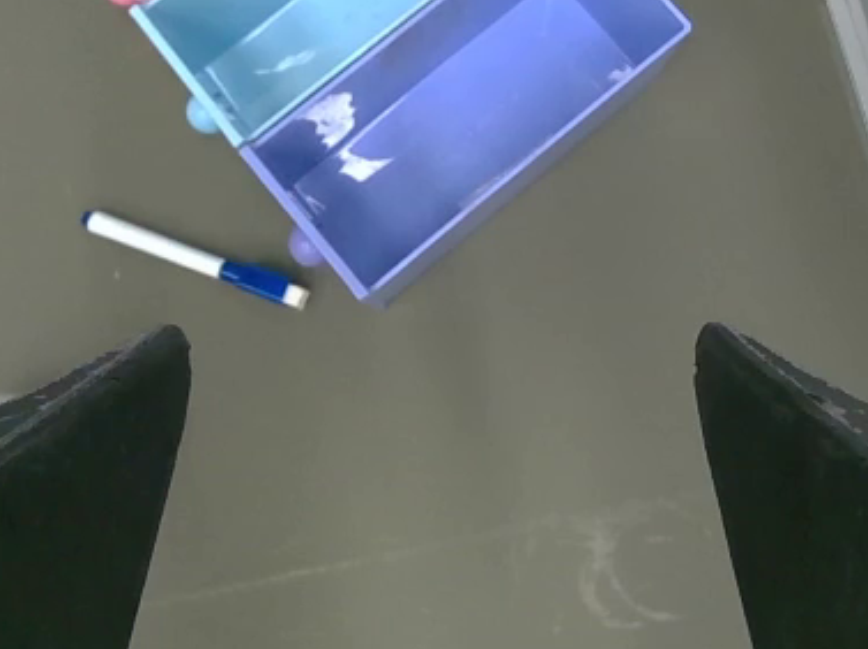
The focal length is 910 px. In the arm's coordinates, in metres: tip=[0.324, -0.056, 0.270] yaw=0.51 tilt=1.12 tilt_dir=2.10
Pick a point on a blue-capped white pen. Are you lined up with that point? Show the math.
Blue-capped white pen: pixel (249, 279)
Where the gripper would land if lowered vertically: (476, 410)
Offset right in the picture ≈ -0.100 m
Offset up in the picture ≈ 0.056 m
Picture right, in the arm's axes = (cos(yaw), sin(yaw)) = (cos(0.51), sin(0.51)) = (0.873, 0.488)
Picture up, in the arm's axes = (-sin(yaw), cos(yaw)) = (-0.488, 0.873)
Move = offset right × picture right + offset up × picture up = -0.100 × (0.873, 0.488) + 0.056 × (-0.488, 0.873) = (-0.115, 0.000) m
Target = tip + move = (0.324, -0.056) + (-0.115, 0.000) = (0.209, -0.056) m
Length of the move = √((-0.115)² + 0.000²) = 0.115 m
Lined up (within 0.02 m)? 0.115 ≥ 0.02, so no
